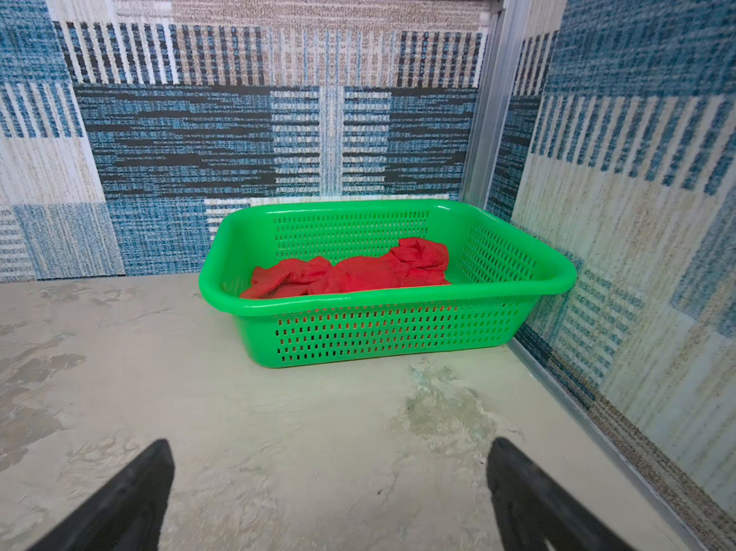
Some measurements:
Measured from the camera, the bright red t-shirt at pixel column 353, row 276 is 40.8 centimeters away.
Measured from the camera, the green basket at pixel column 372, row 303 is 27.3 centimeters away.
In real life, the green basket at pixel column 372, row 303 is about 35.9 centimeters long.
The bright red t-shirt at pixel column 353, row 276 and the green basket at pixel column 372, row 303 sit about 13.7 centimeters from each other.
